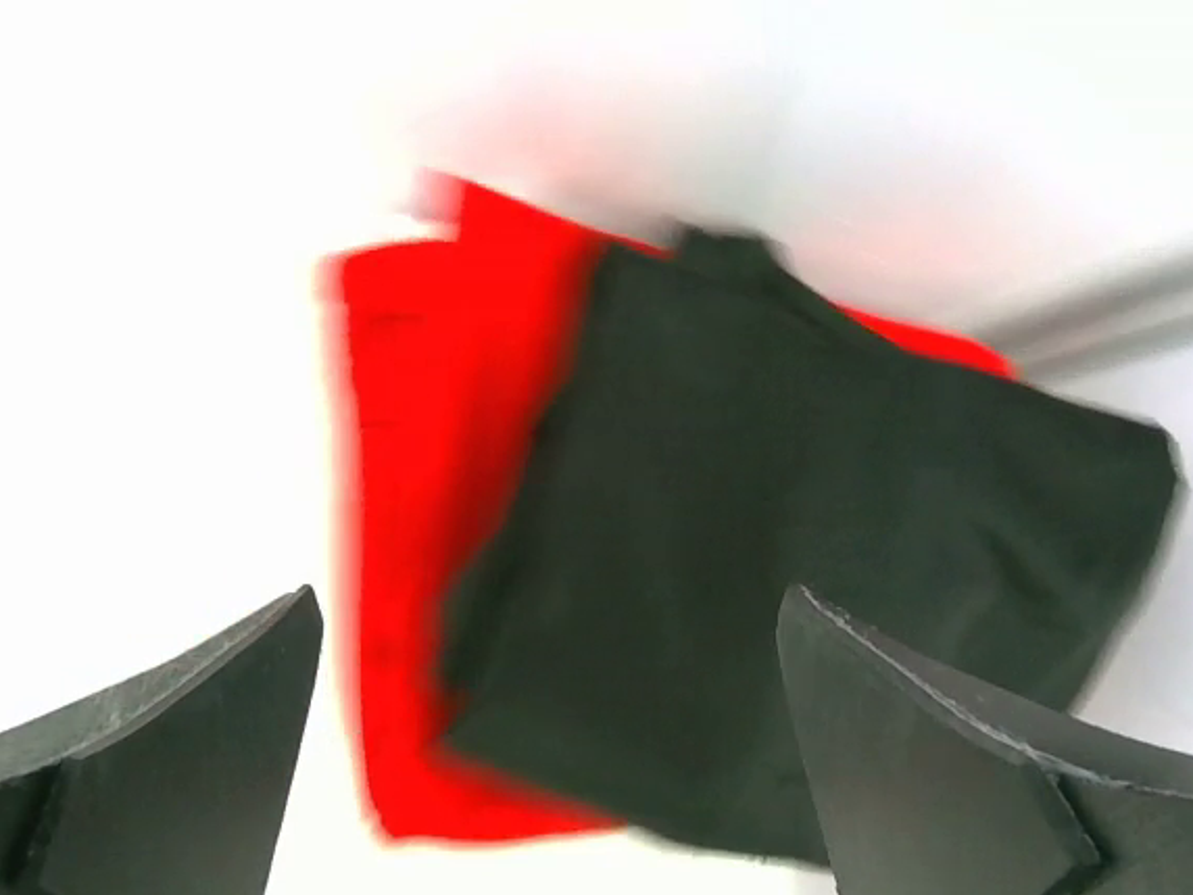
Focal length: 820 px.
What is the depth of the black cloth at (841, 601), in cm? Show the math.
Actual size ≈ 20.2 cm
Endpoints: (531, 462), (1068, 703)
Apparent size = √((1068 - 531)² + (703 - 462)²) = 589 px
Depth = focal length × actual size / apparent size = 820 × 20.2 / 589 = 28.1 cm
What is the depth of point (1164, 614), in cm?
30.9
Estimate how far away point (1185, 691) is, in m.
0.300
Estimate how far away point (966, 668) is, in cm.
27.5
